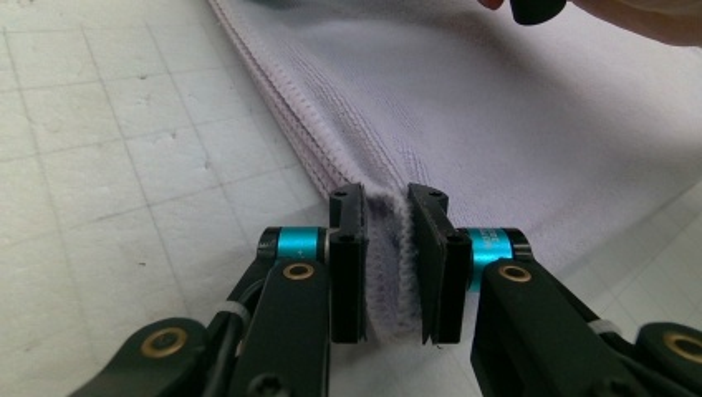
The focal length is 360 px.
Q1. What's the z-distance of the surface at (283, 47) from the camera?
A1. 13.4 centimeters

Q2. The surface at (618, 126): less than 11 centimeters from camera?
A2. no

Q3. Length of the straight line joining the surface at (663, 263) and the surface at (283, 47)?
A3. 19.0 centimeters

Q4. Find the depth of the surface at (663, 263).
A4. 16.2 centimeters

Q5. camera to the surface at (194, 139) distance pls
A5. 11.3 centimeters

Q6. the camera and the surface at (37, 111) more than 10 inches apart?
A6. no

